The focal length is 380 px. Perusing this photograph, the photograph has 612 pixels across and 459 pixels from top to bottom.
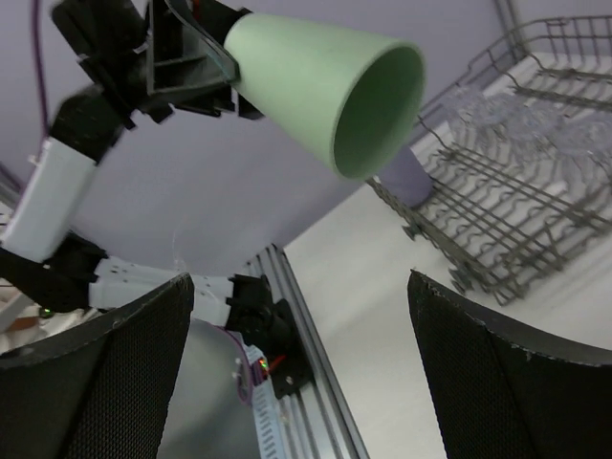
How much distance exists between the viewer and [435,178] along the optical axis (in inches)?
27.82

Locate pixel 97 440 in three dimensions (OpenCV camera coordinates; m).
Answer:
(-0.045, 0.046, 0.080)

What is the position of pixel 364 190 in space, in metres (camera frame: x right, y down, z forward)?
(0.134, -0.087, 0.828)

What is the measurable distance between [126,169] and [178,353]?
72.6cm

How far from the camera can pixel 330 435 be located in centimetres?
49.0

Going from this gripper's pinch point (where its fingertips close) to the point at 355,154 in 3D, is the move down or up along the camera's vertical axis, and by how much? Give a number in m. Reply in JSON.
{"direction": "up", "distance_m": 0.071}

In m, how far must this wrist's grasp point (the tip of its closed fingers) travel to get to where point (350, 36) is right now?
0.142

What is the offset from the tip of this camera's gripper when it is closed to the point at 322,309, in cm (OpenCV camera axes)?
(3.4, 11.8, 50.9)

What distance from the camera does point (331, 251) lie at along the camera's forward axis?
75.5 cm

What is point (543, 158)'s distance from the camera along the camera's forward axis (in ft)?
1.752

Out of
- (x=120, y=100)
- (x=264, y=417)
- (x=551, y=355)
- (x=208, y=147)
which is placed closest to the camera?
(x=551, y=355)

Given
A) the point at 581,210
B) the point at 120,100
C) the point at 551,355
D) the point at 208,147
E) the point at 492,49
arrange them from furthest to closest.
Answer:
1. the point at 492,49
2. the point at 208,147
3. the point at 581,210
4. the point at 120,100
5. the point at 551,355

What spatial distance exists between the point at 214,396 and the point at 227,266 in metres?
0.329

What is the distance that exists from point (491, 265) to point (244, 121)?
53.7cm

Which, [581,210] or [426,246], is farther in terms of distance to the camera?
[426,246]

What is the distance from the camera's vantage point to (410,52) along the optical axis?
0.203 metres

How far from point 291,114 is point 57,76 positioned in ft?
2.095

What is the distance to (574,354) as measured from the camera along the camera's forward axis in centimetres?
7.0

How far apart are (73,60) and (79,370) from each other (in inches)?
29.63

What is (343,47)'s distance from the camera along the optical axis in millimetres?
200

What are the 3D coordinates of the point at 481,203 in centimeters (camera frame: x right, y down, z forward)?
(28.6, -4.3, 60.0)

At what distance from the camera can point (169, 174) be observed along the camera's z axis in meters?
0.785

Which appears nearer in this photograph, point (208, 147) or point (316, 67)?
point (316, 67)

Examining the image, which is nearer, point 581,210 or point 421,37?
point 581,210

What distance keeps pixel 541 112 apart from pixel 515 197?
0.411 feet

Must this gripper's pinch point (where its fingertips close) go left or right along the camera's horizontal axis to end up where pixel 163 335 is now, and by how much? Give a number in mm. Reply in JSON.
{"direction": "left", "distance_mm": 42}

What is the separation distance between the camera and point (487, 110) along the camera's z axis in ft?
1.975
